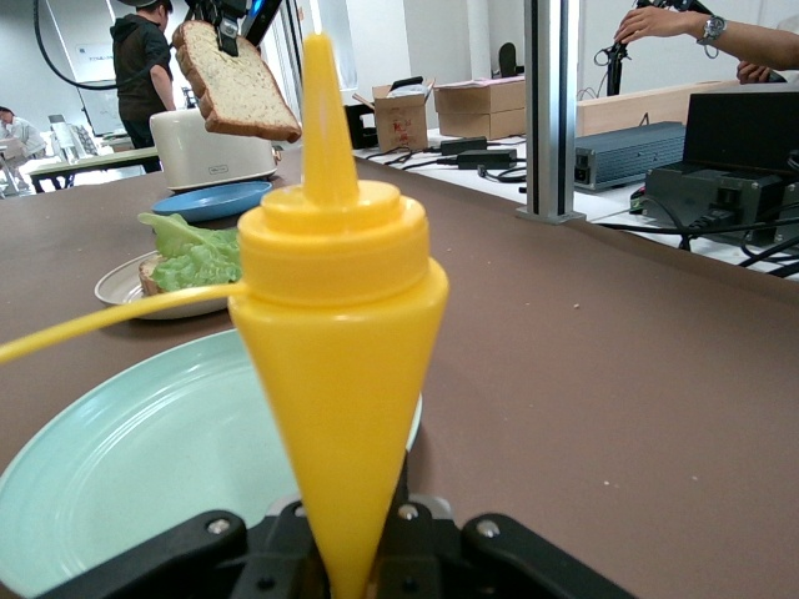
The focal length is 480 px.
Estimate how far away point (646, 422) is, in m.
0.24
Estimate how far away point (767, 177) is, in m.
0.42
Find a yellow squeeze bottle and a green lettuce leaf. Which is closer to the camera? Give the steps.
Yellow squeeze bottle: at (337, 317), depth ≈ 7.9 cm
Green lettuce leaf: at (201, 256), depth ≈ 44.6 cm
Compare the depths: 7.9 < 44.6
Closer to the camera: yellow squeeze bottle
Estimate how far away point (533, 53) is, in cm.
49.1
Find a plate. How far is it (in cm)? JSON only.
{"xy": [172, 442], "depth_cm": 25.9}
